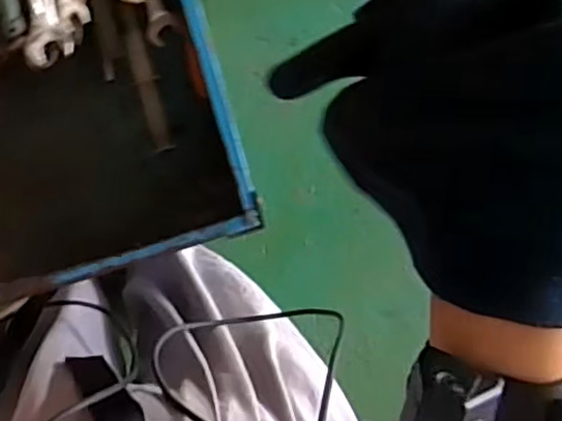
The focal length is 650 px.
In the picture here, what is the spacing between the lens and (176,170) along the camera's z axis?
2.092ft

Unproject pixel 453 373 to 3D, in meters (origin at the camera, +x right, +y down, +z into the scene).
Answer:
(0.069, 0.066, 0.282)

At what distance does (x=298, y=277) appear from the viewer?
1.36 meters

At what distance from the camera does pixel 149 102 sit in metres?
0.59

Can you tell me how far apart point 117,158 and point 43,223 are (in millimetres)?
100

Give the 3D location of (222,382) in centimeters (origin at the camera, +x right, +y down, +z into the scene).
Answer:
(-4.5, 12.7, 49.1)

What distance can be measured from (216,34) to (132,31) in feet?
2.78

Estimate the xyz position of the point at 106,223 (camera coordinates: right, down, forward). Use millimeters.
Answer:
(-179, 14, 647)

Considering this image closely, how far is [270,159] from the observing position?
1.36m

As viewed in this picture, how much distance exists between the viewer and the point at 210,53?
55.8 cm

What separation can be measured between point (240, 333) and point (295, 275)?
734 millimetres

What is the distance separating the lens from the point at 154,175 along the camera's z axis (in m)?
0.64

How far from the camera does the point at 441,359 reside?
28.9cm

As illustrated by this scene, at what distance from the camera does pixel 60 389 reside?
474 mm

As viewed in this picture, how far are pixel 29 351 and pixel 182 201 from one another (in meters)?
0.20

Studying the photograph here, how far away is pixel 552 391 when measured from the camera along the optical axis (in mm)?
301

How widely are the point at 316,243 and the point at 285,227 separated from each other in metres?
0.08

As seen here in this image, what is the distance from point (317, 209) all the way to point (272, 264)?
0.16m
